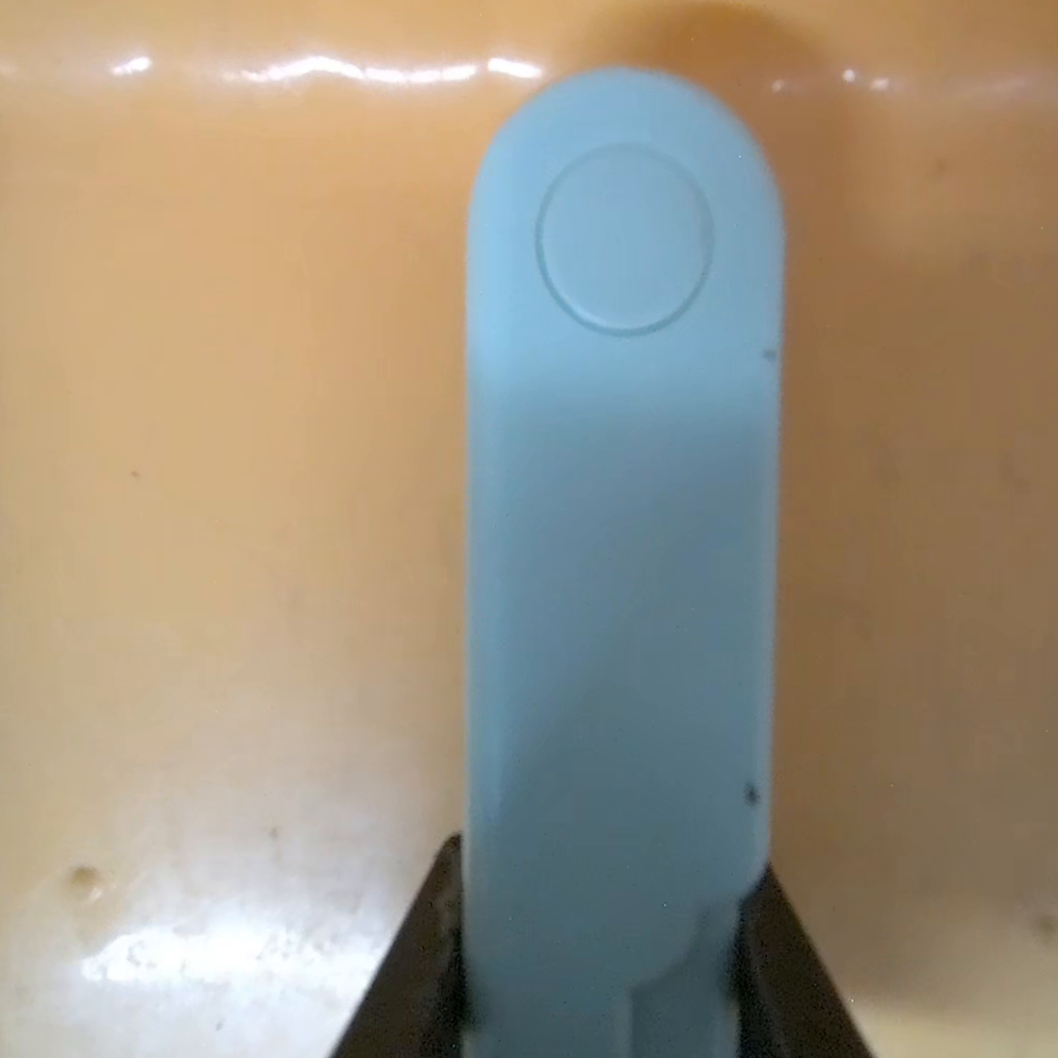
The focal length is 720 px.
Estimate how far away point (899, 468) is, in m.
0.09
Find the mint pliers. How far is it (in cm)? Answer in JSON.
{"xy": [624, 499], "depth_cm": 6.7}
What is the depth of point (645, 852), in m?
0.07
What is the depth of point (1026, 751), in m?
0.09
